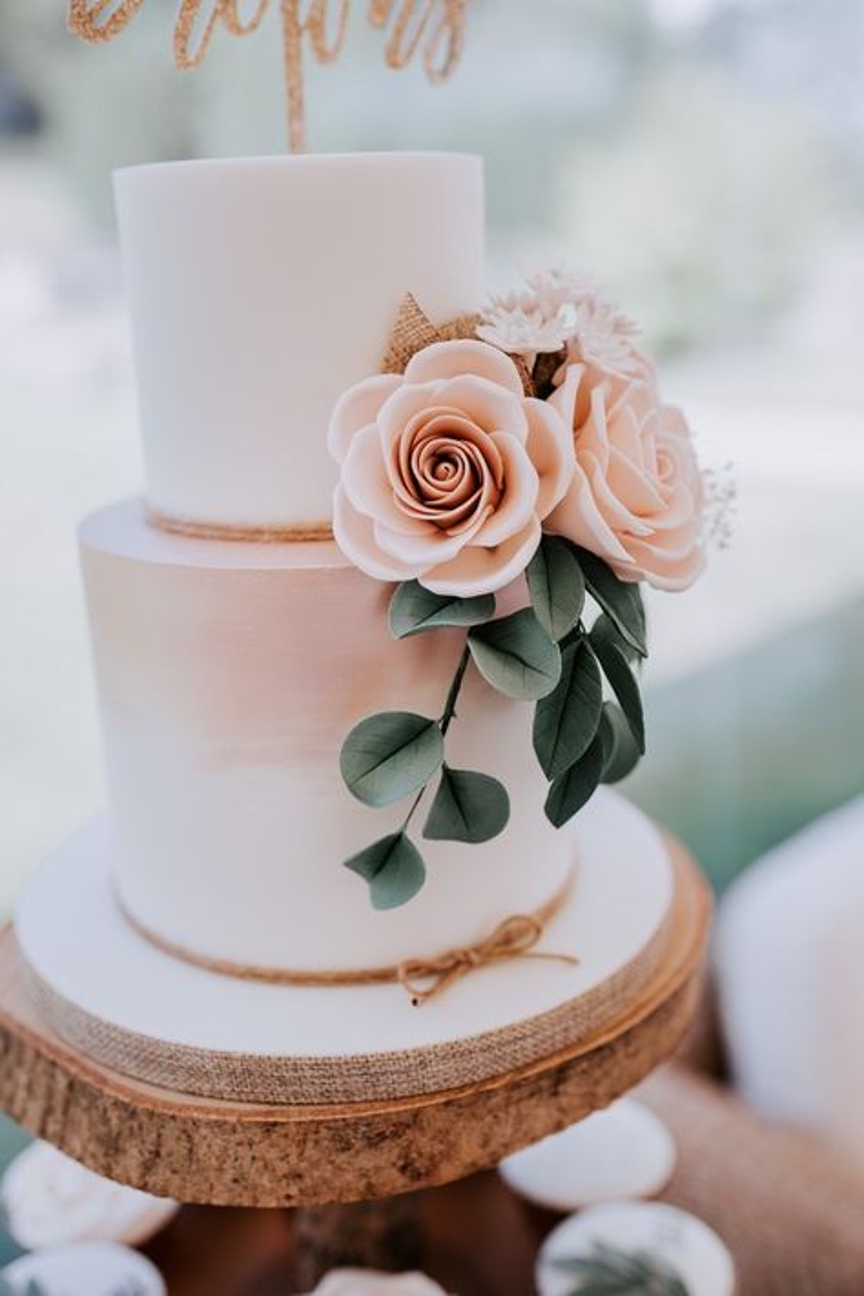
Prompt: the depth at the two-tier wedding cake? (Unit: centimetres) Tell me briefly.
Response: Close to 62.6 cm.

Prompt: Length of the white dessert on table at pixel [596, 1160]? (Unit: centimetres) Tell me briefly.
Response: Maybe 8.4 cm.

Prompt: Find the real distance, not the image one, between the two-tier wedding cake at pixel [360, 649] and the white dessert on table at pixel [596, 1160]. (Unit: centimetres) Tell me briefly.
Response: Approximately 37.6 cm.

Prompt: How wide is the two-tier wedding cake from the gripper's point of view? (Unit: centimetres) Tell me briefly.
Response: Probably around 18.7 cm.

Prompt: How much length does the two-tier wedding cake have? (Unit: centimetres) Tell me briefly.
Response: 33.1 cm or so.

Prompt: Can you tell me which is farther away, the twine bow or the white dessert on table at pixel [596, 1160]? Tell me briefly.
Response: the white dessert on table

